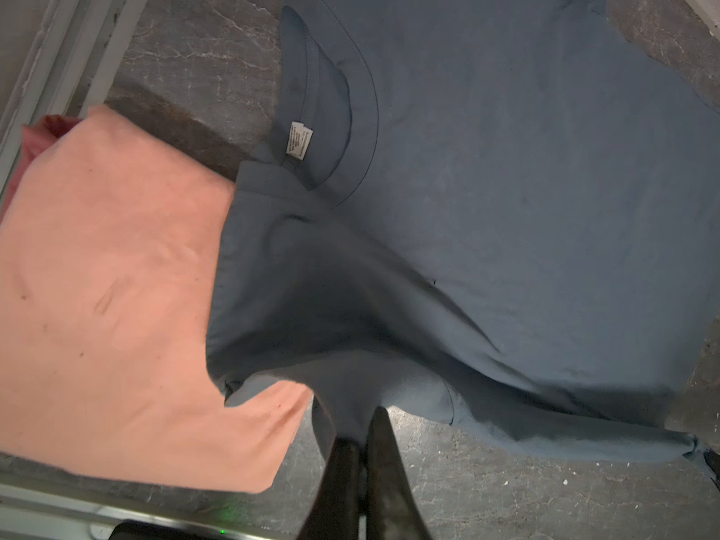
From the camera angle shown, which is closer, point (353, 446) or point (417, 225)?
point (353, 446)

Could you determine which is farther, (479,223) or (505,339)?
(505,339)

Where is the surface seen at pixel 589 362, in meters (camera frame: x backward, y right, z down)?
(-0.394, 0.300, 0.112)

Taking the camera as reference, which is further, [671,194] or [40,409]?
[671,194]

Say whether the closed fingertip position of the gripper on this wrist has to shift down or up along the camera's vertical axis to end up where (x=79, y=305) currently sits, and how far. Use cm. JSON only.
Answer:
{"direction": "up", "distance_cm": 2.5}

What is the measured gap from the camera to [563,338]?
0.376 meters

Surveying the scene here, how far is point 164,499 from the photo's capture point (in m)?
0.306

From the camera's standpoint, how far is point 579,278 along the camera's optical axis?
0.366m

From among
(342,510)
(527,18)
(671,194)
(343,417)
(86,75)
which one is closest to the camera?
(342,510)

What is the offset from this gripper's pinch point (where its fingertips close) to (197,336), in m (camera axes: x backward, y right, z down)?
(-0.136, -0.123, -0.001)

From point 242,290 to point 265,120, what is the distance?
14.0 centimetres

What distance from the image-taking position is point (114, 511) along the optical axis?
29.7 cm

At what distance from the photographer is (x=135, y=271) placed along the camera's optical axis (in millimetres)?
213

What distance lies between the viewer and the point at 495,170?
317mm

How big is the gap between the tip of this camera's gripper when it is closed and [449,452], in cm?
33.3

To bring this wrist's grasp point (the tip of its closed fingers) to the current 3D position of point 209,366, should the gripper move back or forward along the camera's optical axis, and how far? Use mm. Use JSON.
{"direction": "forward", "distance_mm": 140}

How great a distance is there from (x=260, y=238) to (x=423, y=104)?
19.7 cm

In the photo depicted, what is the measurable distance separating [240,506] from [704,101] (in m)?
0.702

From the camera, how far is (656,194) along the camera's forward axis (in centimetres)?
37.1

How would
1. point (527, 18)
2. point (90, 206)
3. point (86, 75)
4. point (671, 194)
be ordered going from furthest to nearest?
point (671, 194) → point (527, 18) → point (86, 75) → point (90, 206)

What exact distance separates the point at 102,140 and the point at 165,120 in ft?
0.199

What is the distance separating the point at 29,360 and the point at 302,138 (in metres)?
0.245

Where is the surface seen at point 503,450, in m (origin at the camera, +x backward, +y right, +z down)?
(-0.388, 0.182, 0.212)

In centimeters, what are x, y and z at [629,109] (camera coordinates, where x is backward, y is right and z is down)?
(-34.0, 31.7, -17.6)

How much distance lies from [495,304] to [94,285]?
0.364 meters

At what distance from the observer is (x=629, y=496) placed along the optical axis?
0.458 m

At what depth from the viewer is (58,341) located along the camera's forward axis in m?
0.209
